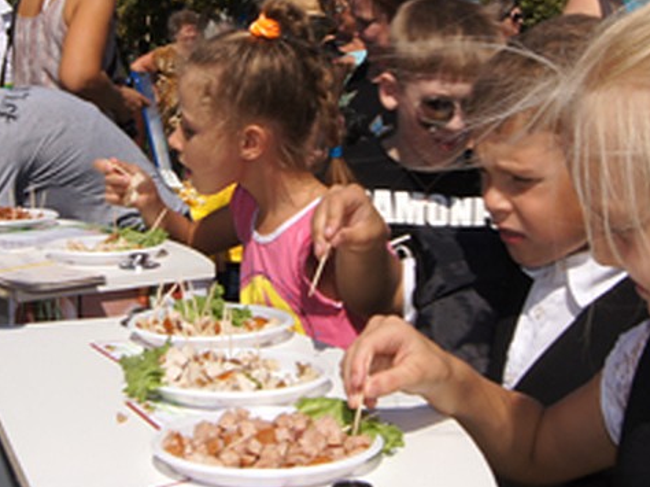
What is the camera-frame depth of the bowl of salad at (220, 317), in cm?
248.6
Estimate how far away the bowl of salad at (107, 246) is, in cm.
358.0
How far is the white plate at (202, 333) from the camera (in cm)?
243.2
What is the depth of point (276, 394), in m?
1.99
